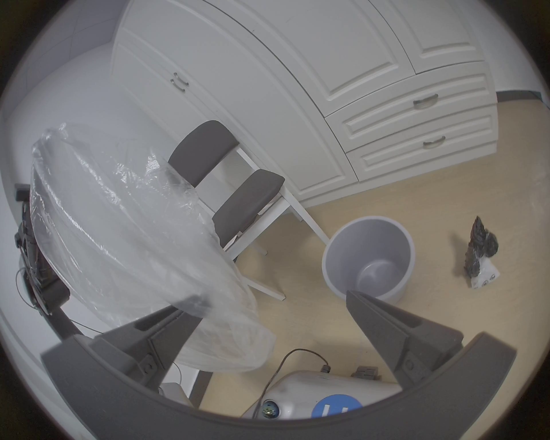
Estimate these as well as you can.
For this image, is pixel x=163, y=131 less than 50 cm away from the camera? No.
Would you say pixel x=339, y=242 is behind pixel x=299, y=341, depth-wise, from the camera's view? No.
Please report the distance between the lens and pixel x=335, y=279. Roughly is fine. Approximately 37 cm.
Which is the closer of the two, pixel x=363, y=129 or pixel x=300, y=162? Pixel x=363, y=129.
